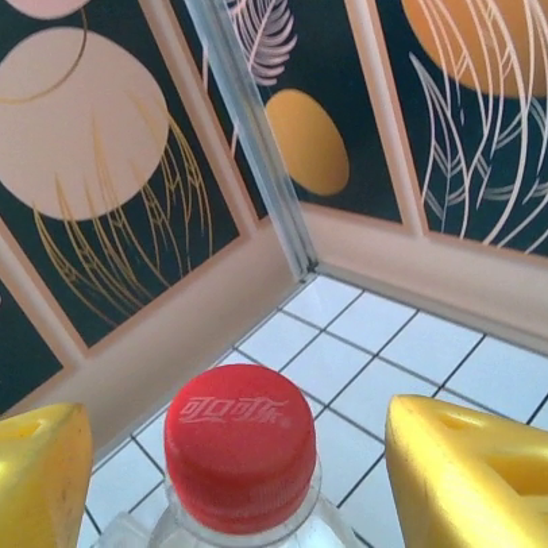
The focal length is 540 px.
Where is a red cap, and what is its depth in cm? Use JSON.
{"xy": [240, 443], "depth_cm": 9.6}
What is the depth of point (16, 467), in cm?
6.8
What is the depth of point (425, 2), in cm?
52.7
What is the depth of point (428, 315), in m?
0.74
